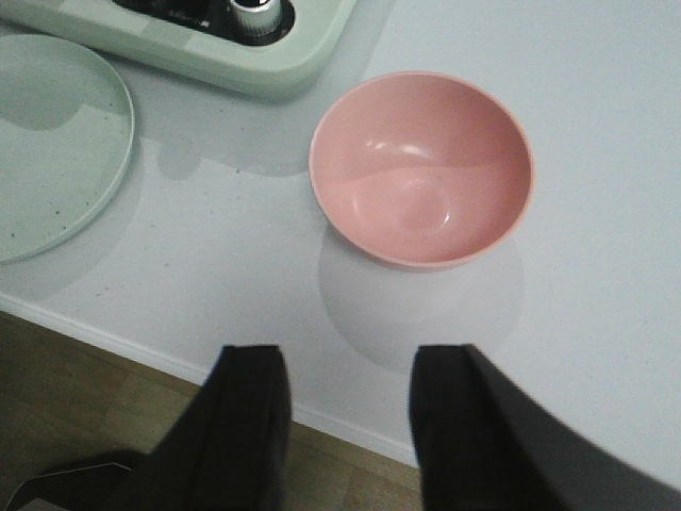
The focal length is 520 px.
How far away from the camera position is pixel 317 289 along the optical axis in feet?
1.135

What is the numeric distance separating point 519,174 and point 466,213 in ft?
0.138

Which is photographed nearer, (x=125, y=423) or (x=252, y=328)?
(x=252, y=328)

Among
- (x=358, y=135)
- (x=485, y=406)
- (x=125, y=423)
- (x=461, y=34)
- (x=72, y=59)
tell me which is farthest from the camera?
(x=125, y=423)

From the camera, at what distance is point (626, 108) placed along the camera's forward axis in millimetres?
402

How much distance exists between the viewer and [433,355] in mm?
110

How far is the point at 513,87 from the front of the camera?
40.8cm

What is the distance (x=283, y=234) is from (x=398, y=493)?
81.9cm

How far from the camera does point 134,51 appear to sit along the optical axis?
0.365 m

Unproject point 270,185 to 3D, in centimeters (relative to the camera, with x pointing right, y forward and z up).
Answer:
(-4.8, 37.4, 4.1)

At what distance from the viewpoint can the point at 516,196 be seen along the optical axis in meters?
0.329

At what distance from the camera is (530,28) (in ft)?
1.417

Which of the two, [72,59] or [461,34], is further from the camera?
[461,34]

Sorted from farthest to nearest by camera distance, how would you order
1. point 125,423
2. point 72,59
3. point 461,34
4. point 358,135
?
point 125,423
point 461,34
point 72,59
point 358,135

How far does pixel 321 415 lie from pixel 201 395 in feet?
0.766

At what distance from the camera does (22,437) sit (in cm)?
103.3

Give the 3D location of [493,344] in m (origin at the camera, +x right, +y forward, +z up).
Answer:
(0.098, 0.331, -0.064)

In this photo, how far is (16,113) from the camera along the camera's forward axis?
38.9 centimetres

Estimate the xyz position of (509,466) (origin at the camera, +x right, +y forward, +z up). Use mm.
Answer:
(26, 81, -34)

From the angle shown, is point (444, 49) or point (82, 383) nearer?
point (444, 49)

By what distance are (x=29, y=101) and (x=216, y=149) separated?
0.145 metres

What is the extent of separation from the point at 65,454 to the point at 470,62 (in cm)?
103.2

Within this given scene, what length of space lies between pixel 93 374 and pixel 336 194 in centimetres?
95.0
